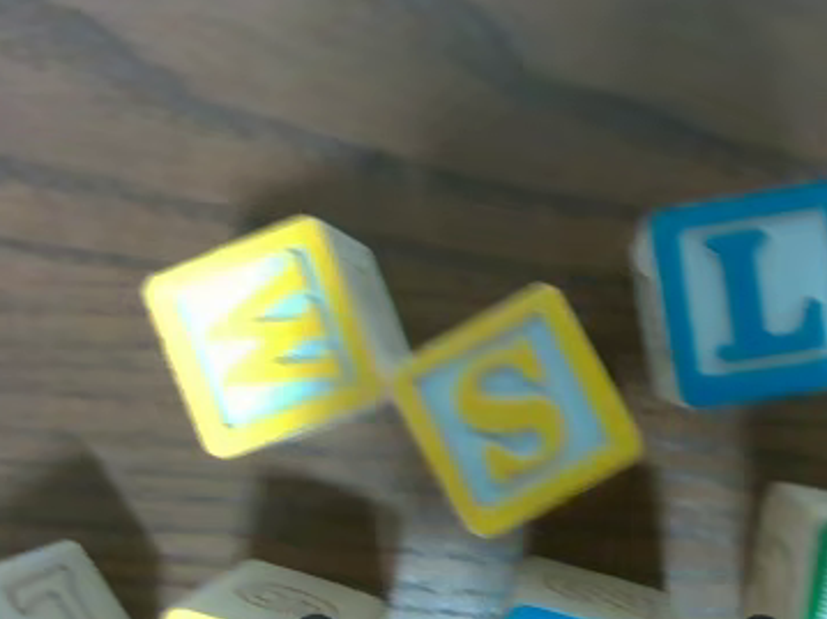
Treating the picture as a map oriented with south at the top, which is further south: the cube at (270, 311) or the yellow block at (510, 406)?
the cube
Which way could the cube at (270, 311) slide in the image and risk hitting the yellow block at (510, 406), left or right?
right
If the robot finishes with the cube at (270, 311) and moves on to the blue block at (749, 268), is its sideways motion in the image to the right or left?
right
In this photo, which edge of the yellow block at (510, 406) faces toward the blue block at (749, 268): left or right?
right
